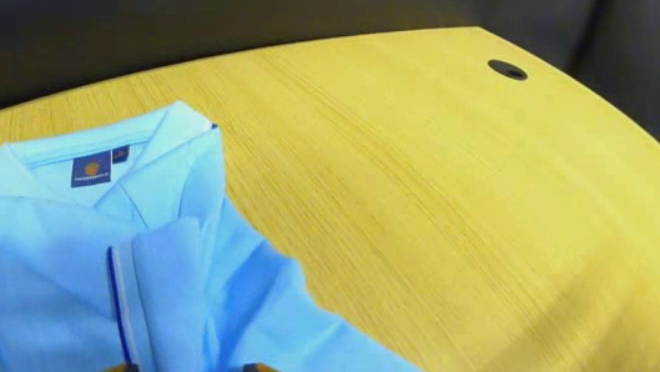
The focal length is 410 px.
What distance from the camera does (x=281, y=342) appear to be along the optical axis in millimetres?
138

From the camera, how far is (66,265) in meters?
0.133

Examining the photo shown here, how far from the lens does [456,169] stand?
24.7cm

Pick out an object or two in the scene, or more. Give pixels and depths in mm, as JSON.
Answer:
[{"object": "wooden table", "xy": [458, 234], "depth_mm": 203}, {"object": "light blue polo shirt", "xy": [46, 297], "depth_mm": 122}]

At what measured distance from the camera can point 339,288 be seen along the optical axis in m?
0.166

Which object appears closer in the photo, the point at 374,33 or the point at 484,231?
the point at 484,231

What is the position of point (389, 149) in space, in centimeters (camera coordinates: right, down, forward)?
(3.8, -2.6, 24.9)

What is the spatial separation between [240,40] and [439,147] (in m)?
0.201

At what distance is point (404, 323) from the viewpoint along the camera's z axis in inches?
6.21

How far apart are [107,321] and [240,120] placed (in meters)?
0.163

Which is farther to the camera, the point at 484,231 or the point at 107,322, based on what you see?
the point at 484,231

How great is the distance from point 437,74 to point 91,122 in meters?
0.302

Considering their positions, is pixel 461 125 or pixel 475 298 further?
pixel 461 125

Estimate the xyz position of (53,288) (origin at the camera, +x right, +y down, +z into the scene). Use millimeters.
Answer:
(-107, 48, 125)

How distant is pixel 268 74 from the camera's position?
303mm

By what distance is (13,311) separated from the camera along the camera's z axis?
0.371 feet

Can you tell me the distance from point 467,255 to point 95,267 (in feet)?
0.568

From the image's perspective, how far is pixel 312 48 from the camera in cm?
35.6
